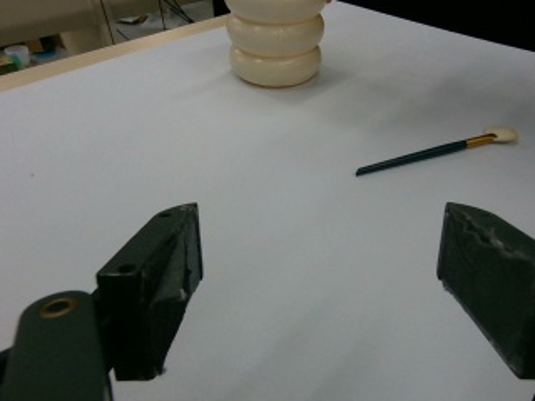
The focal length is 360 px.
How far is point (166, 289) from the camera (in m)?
0.076
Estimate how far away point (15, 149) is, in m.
0.300
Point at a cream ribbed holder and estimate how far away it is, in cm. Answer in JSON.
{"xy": [273, 27], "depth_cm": 34.6}
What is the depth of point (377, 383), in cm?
17.6
